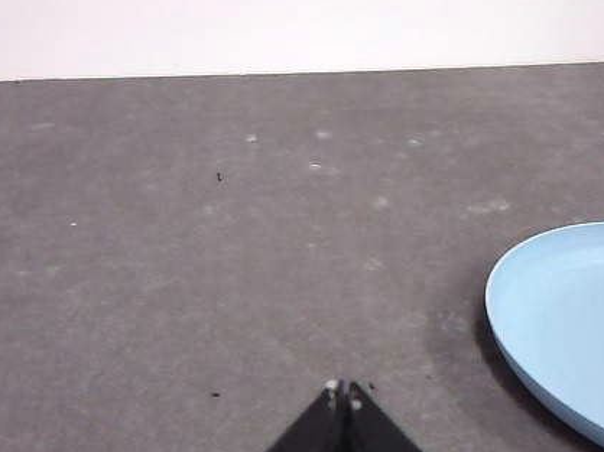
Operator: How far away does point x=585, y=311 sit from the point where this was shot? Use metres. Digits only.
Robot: 0.347
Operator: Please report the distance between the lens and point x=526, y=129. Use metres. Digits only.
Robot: 0.614
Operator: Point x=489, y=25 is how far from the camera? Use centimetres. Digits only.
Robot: 78.6
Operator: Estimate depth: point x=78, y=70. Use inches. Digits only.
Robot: 29.7
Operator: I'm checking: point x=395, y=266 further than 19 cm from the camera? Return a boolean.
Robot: True
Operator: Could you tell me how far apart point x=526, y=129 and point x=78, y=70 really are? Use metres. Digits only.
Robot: 0.483
